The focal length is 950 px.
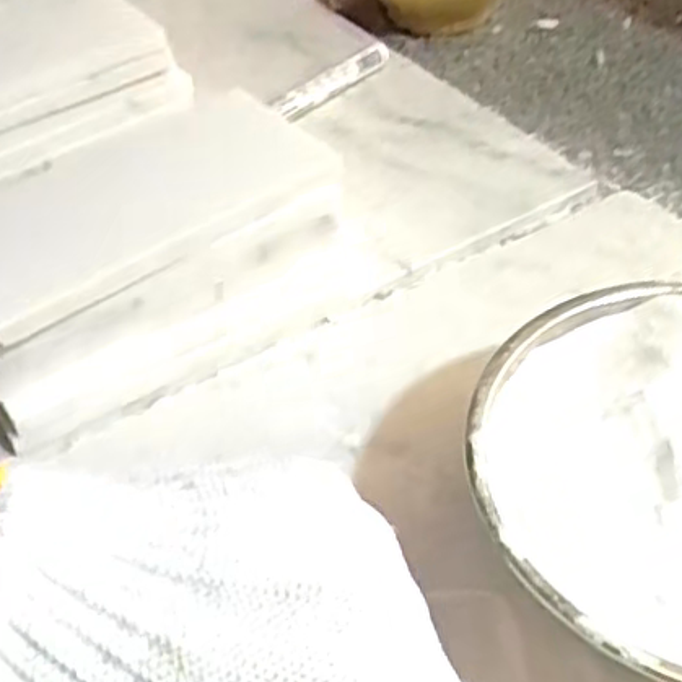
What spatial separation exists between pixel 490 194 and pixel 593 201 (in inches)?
1.96

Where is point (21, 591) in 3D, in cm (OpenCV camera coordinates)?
(-6.2, 4.9, 18.8)

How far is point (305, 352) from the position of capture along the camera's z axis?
0.387 metres

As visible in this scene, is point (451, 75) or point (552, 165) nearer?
point (552, 165)

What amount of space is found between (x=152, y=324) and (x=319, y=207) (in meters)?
0.082

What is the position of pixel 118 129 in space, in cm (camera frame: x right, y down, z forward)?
(-10.4, -9.9, 44.1)

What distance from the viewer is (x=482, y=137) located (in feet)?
1.622

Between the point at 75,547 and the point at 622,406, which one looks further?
the point at 622,406

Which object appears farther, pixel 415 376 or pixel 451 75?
pixel 451 75

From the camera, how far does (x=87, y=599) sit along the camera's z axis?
189mm

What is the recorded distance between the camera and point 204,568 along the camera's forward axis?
19.6 centimetres

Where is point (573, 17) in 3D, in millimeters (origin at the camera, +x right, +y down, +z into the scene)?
(149, -207, 602)

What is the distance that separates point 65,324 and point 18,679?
0.589 ft

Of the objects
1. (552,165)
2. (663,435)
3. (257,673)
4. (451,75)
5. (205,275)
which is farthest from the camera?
(451,75)

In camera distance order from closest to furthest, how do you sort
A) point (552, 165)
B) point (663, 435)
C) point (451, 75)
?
point (663, 435) → point (552, 165) → point (451, 75)

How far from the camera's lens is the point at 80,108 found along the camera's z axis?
42.5 cm

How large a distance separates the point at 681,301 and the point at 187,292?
18.0 cm

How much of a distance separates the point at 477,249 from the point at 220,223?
0.436 feet

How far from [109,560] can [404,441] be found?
17.3cm

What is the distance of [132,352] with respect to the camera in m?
0.370

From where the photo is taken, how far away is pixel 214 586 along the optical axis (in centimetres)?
19.3

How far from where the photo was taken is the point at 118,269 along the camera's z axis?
1.113 feet

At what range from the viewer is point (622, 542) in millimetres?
271
